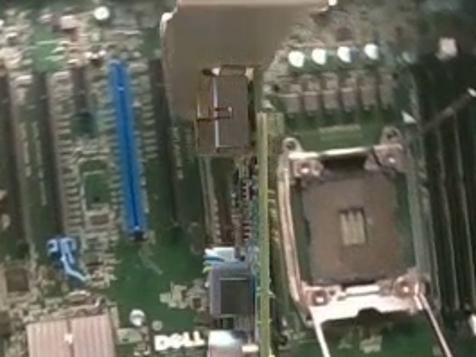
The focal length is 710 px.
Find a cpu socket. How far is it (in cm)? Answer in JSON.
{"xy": [354, 239], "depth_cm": 38.0}
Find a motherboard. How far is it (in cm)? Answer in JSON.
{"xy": [78, 203], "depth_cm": 37.8}
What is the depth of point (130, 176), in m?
0.372
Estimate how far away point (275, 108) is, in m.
0.381
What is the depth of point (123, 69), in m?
0.372
